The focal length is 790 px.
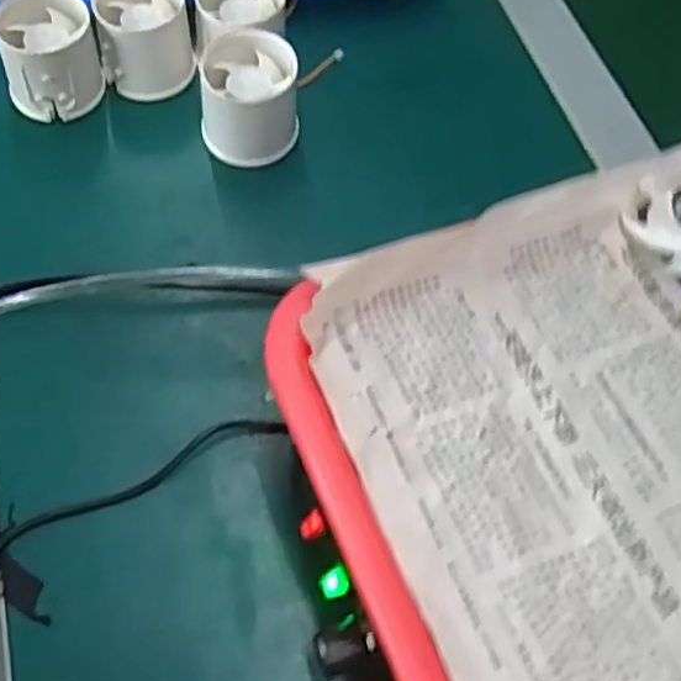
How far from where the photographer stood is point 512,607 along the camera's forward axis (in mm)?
266

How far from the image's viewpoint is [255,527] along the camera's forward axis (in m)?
0.35

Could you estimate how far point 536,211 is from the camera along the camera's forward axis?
0.32 meters

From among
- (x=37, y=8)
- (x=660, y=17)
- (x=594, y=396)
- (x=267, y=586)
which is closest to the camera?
(x=594, y=396)

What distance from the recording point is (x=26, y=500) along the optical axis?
351mm

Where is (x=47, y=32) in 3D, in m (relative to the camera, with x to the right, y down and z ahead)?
(-0.166, -0.174, 0.427)

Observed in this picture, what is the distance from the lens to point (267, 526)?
1.163 ft

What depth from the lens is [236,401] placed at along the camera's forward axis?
38.5 centimetres

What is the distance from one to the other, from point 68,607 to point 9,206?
0.786 feet

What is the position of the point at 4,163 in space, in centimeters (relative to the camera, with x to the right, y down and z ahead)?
(-20.1, -10.6, 45.2)

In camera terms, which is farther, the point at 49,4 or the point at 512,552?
the point at 49,4

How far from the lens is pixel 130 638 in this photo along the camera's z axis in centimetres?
32.8

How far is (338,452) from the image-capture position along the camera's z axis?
28.3 cm

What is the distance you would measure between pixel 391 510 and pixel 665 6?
1301mm

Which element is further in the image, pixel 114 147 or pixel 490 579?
pixel 114 147

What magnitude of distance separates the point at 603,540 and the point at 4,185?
37.2 centimetres

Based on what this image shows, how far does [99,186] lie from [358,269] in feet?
0.72

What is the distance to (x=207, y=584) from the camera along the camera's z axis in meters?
0.34

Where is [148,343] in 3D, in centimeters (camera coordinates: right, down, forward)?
(-9.8, 0.1, 39.6)

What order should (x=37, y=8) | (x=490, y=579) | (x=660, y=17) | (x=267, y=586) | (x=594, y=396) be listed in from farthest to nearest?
(x=660, y=17), (x=37, y=8), (x=267, y=586), (x=594, y=396), (x=490, y=579)

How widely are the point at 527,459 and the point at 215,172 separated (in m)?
0.25

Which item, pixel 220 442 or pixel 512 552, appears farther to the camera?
pixel 220 442

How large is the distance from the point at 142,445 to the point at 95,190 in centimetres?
16.2
